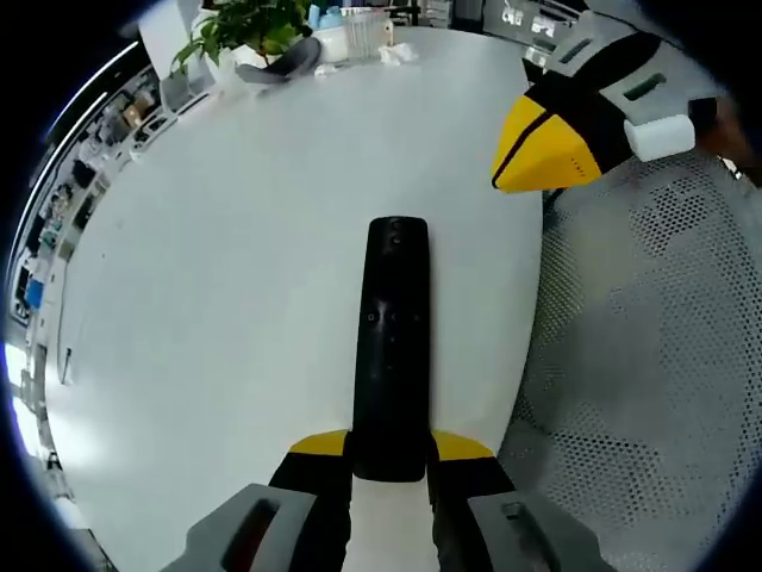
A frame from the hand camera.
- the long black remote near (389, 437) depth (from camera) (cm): 10.2
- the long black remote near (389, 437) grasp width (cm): 3.5
